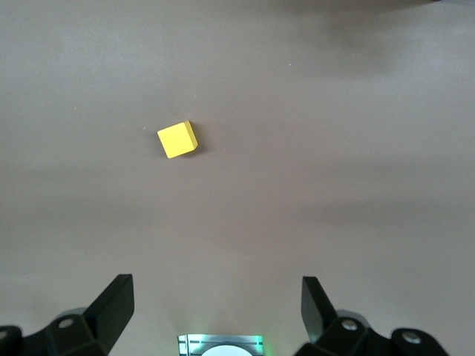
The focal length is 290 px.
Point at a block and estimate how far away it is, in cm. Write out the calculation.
Location: (177, 137)
Edge pixels: (173, 126), (183, 154)
Size in the image = √((183 - 173)² + (154 - 126)²) = 30 px
True size ≈ 4.9 cm
Distance = focal length × true size / size in the image = 290 × 4.9 / 30 = 47.4 cm
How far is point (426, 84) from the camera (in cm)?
49.4
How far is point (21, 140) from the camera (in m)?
0.542
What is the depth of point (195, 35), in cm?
48.3
